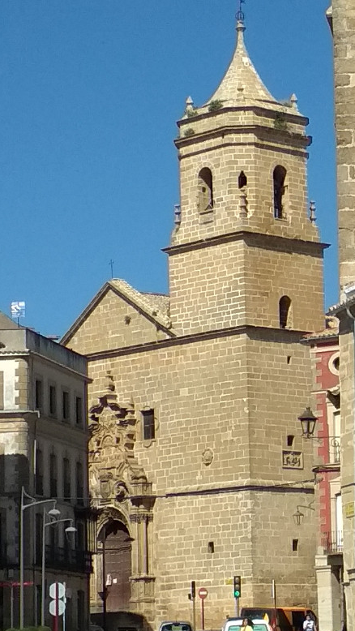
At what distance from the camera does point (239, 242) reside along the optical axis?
7031 centimetres

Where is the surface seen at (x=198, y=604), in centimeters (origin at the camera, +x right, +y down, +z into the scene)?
(75, 1045, 6926)

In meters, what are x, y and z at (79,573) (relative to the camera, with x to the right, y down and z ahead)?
(-3.51, 9.25, 68.82)

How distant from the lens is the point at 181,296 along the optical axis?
72.6 meters

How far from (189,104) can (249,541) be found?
17378 mm

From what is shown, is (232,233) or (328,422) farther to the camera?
(232,233)

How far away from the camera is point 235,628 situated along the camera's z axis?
4110 cm

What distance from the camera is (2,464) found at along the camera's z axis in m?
64.4

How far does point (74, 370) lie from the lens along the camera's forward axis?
72.2m

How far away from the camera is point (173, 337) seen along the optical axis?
72.4 m

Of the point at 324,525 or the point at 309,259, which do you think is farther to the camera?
the point at 309,259

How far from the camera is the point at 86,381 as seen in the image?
2869 inches

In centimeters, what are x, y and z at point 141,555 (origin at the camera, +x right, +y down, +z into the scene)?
(-137, 908, 7257)

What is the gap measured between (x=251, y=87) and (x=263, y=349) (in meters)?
10.3

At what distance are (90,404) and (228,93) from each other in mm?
13709

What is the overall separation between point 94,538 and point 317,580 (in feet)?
48.5

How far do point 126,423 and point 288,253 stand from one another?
30.6 ft

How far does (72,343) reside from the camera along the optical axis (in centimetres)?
7775

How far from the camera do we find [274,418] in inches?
2721

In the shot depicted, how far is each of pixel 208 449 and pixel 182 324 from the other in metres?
5.27
